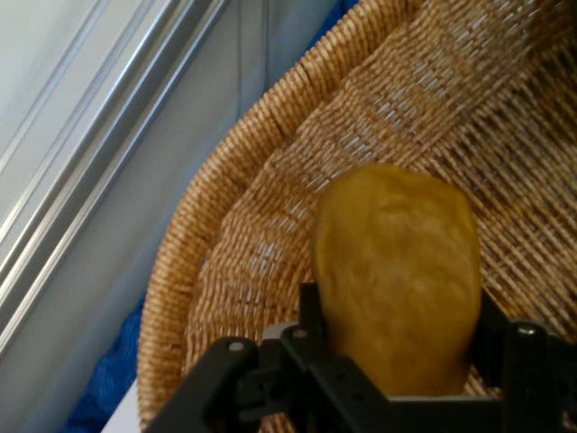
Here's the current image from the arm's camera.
At what distance from the camera does the point at <382, 360> appear (cm)? Return JSON.
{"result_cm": 14.8}
Let me know the depth of the point at <59, 28>. Give it in cm. Return JSON.
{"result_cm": 38.7}
Depth reading at the point at <19, 38> (cm)? Return JSON.
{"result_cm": 38.8}
Check which of the point at <5, 31> and the point at <385, 382> is farther from the camera. Return JSON.
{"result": "point at <5, 31>"}
I'd like the distance from the camera to the point at <298, 88>. Give it in cm. Return JSON.
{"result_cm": 24.5}
In three-dimensional space, how far apart are the point at <19, 38> and the point at <298, 88> (cm)? Return JSON.
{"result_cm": 25.0}
